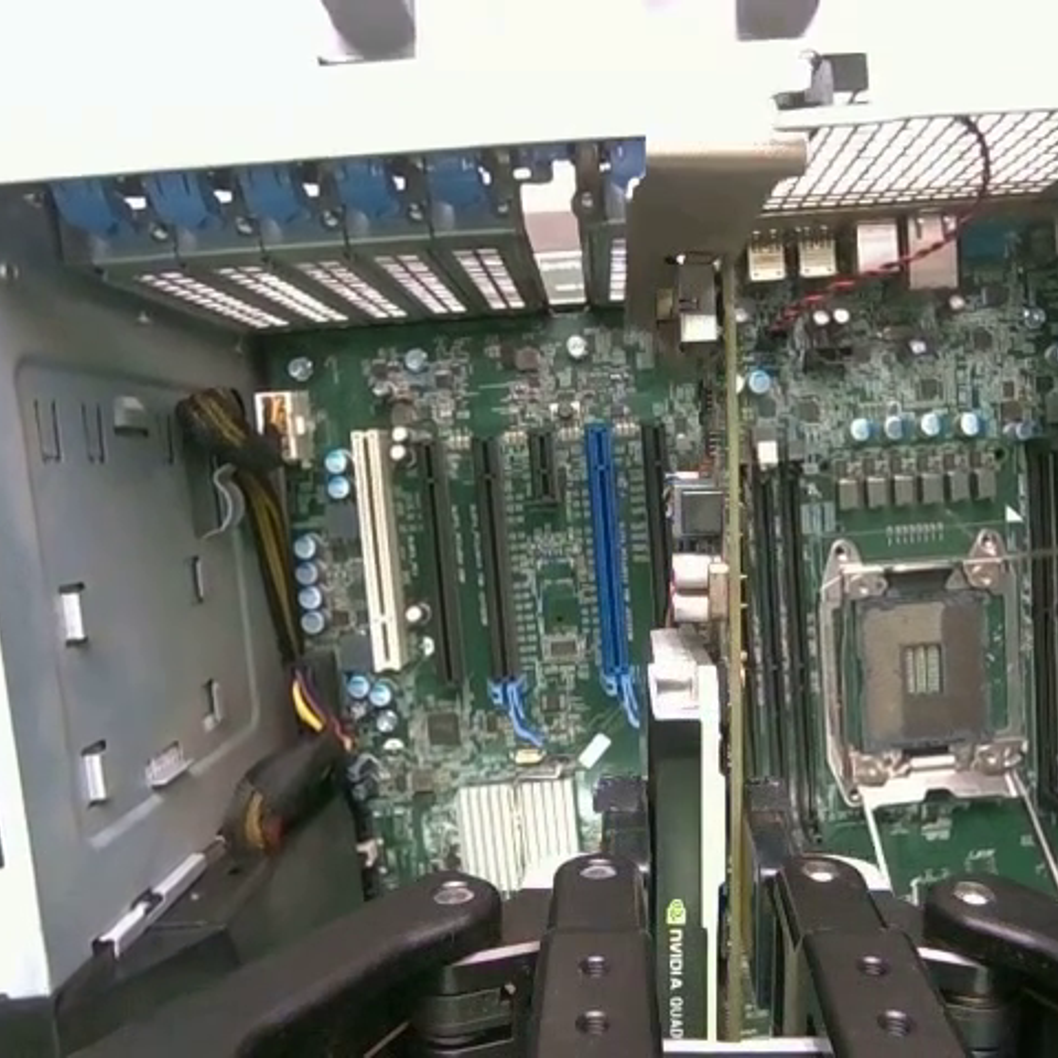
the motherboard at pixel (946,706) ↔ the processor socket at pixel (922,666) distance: 0.7 inches
